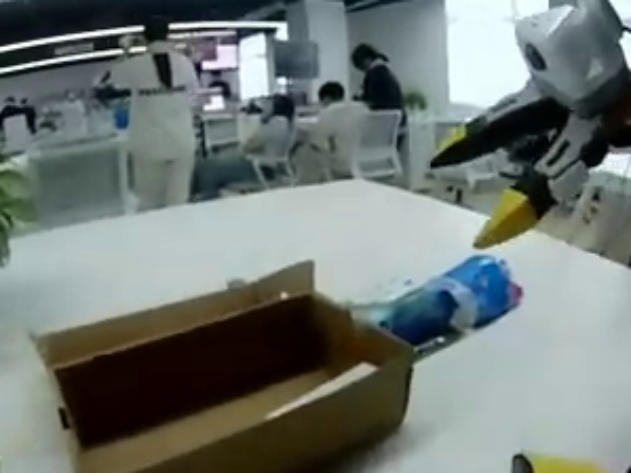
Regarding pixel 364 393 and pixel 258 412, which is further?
pixel 258 412

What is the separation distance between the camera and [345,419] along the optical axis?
346 mm

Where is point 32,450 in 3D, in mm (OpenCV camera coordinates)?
(-272, 209, 337)

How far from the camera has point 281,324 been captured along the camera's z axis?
0.47 meters

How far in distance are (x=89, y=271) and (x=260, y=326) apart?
0.49m

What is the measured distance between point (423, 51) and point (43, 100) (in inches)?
218.36

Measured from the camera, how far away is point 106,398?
0.36m

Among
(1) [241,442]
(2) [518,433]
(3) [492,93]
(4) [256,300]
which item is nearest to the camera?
(1) [241,442]

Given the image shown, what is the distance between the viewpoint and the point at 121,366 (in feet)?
1.22

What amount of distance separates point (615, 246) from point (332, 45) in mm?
5594

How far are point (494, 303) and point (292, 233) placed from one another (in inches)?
19.38

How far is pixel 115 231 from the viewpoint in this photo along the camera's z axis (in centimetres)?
101.2

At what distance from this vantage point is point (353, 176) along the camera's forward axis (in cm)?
333.6

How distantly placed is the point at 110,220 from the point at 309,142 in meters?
2.67

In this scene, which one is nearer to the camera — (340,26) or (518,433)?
(518,433)

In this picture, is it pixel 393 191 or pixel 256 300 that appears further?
pixel 393 191

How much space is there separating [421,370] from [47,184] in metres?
1.85

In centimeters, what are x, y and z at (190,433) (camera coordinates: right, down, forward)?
(-11.5, 18.7, 38.4)

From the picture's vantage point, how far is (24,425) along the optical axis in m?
0.37

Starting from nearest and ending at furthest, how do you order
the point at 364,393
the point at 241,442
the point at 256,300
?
the point at 241,442 < the point at 364,393 < the point at 256,300

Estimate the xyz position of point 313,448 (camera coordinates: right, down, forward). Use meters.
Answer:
(0.002, 0.170, 0.332)

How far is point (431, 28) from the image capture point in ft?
19.63

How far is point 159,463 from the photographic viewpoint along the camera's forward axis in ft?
0.82
